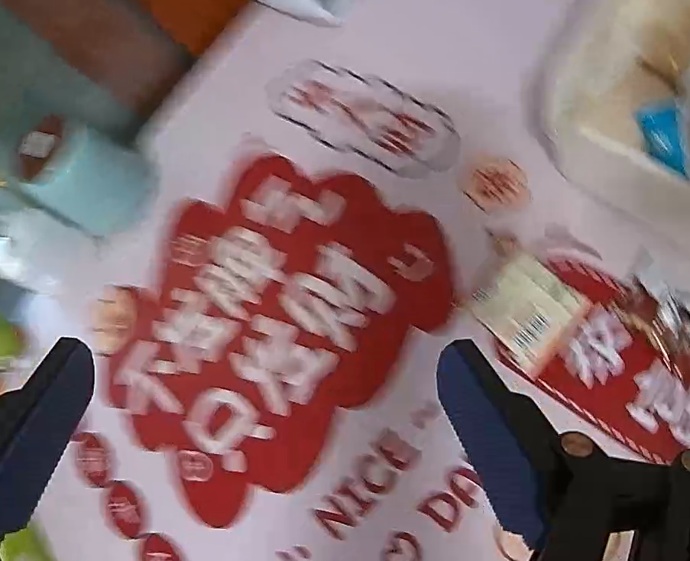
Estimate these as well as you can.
Please determine how far apart the surface at (535, 307) and the cream packet at (530, 312) are.
0.2 inches
What depth would a depth sensor at the camera report for the cream packet at (530, 312)?
12.1 inches
distance camera the surface at (315, 558)
11.9 inches
What's the range from the camera to the surface at (150, 182)?
18.7 inches
Which is at less depth: the surface at (321, 423) or the surface at (461, 556)?
the surface at (461, 556)
Find the distance between the surface at (535, 307) and the camera.
12.1 inches
Which is closest to the camera between the surface at (196, 75) and the surface at (387, 60)?
the surface at (387, 60)
